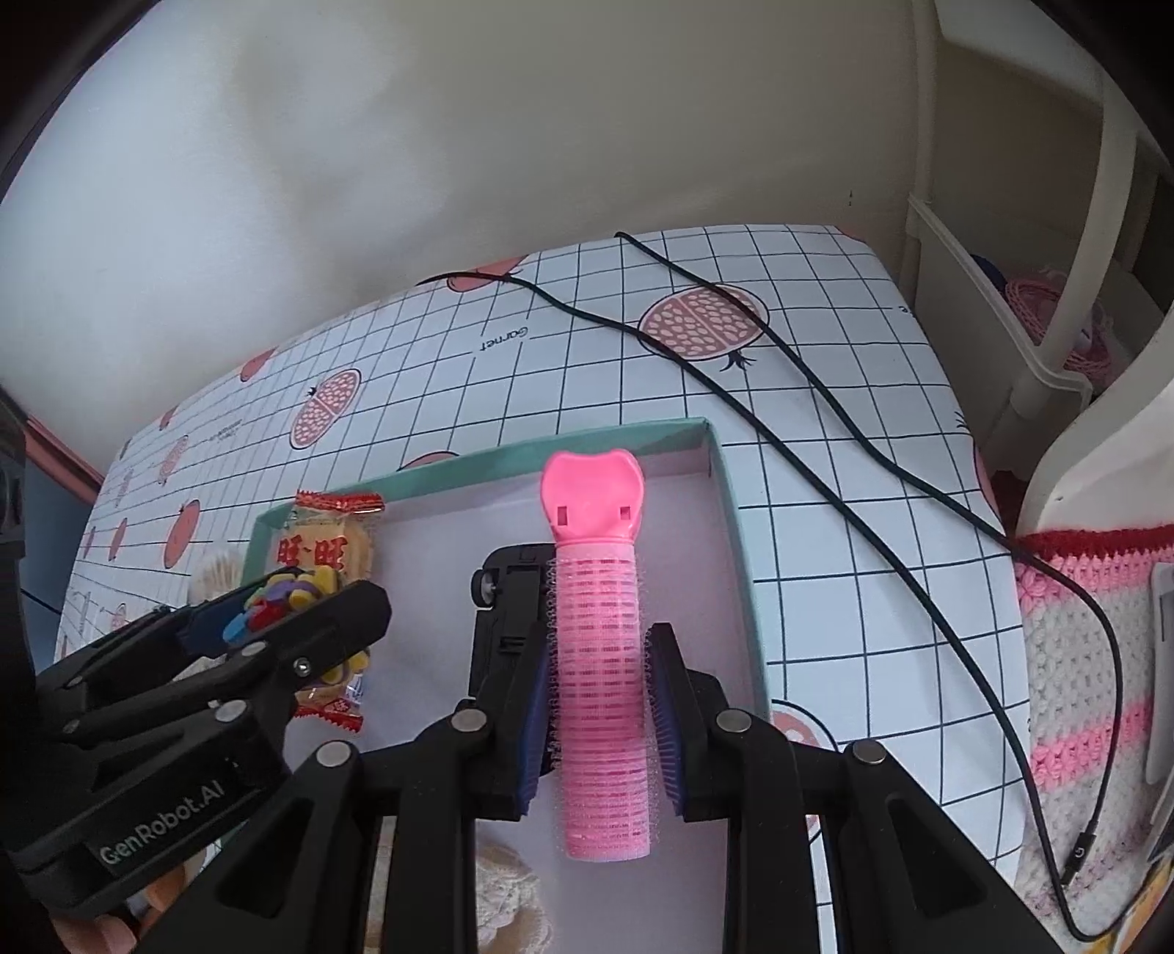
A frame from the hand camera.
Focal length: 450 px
the bristly pink hair roller width: 2.1 cm
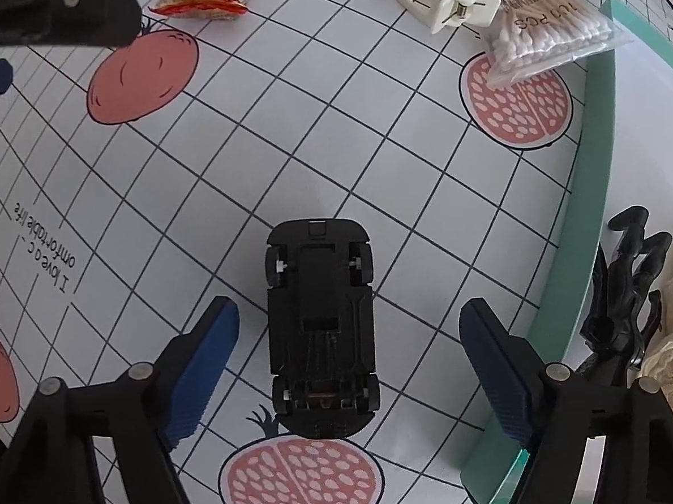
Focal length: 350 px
the black toy car width: 3.3 cm
